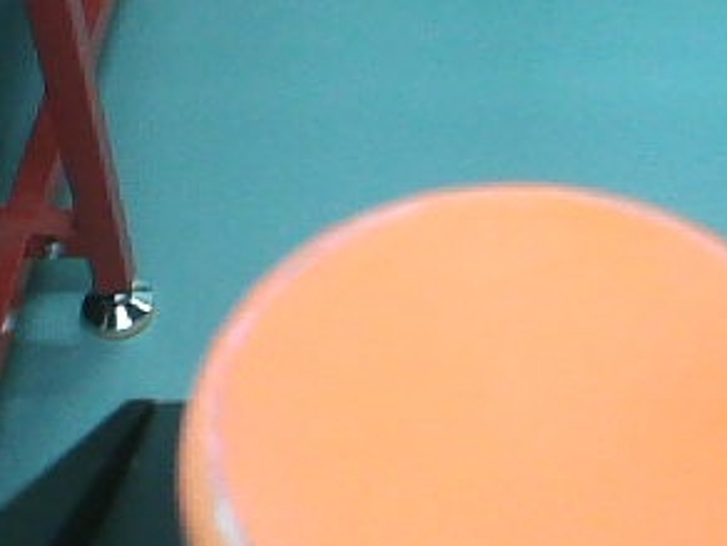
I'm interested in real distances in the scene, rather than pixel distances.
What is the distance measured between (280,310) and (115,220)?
1192 mm

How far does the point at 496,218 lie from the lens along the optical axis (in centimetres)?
9.9

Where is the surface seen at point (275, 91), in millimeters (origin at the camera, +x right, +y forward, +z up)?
(-124, 1698, 252)

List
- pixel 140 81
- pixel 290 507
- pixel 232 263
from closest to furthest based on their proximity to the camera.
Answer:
1. pixel 290 507
2. pixel 232 263
3. pixel 140 81

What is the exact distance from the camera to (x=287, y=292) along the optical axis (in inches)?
3.81

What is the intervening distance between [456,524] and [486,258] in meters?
0.023

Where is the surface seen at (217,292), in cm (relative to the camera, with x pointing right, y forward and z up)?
(-16.8, 145.7, -2.1)

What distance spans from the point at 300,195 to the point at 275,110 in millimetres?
168

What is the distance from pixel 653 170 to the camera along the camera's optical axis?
1.586 metres

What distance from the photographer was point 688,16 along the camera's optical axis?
1.817 m

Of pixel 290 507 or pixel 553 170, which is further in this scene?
pixel 553 170

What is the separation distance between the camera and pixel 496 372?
0.090 meters

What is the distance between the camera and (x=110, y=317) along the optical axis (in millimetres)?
1357

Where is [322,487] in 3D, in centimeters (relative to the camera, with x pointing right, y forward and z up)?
(-0.3, 8.5, -1.4)

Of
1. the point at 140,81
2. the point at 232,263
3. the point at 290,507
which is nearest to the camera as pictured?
the point at 290,507

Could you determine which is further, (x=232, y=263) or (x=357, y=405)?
(x=232, y=263)

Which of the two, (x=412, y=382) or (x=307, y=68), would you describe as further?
(x=307, y=68)

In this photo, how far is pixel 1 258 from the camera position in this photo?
133.8 centimetres

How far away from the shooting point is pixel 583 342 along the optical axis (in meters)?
0.091

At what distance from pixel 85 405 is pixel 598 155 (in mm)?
713

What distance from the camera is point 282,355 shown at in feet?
0.302

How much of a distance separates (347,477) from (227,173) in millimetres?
1522
